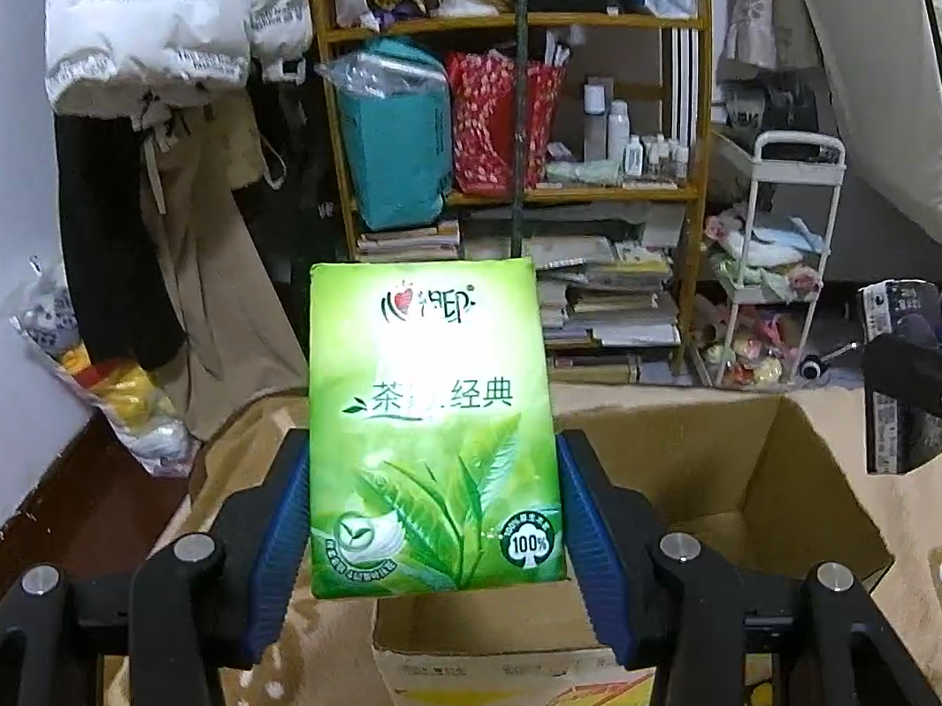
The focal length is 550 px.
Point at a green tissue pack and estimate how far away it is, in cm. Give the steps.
Location: (432, 425)
Endpoints: (310, 432), (554, 424)
Apparent size = sqrt((554 - 310)**2 + (432 - 424)**2) = 244 px
Real size ~ 4.9 cm
Depth = focal length * real size / apparent size = 550 * 4.9 / 244 = 11.0 cm
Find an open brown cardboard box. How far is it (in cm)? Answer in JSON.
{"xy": [754, 478], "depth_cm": 31.7}
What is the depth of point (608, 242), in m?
1.059
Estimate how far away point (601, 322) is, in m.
1.101
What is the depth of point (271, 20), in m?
0.723
